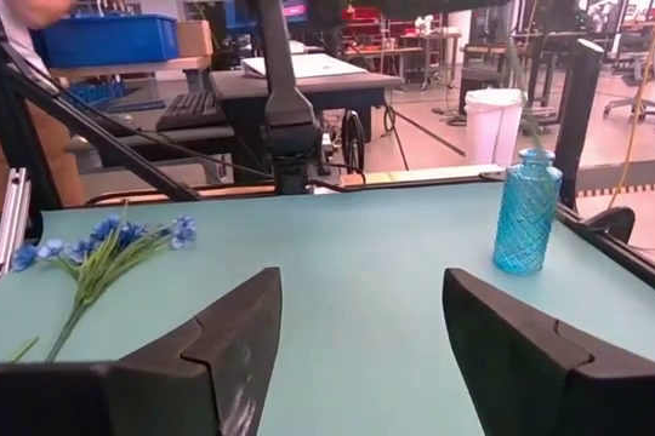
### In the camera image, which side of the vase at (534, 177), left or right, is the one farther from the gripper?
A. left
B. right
B. right

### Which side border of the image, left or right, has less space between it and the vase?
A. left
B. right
B. right

